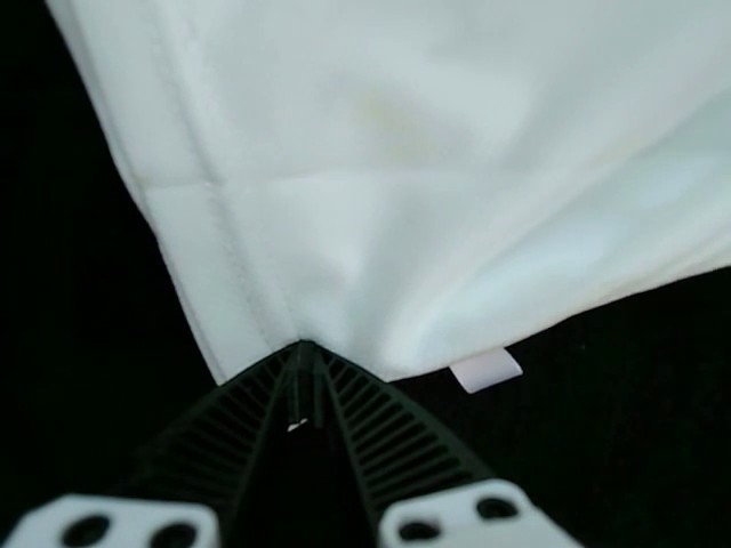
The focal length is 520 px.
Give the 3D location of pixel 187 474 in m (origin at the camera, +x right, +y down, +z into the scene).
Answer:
(-0.028, 0.035, 0.089)

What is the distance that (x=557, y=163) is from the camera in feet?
0.461

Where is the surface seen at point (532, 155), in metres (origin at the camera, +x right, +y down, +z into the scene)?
(0.048, -0.030, 0.140)

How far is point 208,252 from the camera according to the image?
0.449 feet

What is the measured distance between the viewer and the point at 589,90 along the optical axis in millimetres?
139

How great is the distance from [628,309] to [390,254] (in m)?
0.064

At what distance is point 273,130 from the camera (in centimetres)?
13.2

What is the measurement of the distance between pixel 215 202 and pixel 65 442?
77 mm

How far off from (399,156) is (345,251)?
2.9 cm

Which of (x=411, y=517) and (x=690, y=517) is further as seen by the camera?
(x=690, y=517)

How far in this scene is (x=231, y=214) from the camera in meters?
0.135

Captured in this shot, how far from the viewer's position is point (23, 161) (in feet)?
0.417

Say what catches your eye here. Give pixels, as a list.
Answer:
- small white tag (487, 369)

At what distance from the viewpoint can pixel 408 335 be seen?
14.2 cm

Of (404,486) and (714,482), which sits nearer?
(404,486)

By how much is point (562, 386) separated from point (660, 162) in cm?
6.8

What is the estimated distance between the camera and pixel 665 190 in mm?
143

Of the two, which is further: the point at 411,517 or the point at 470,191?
the point at 470,191
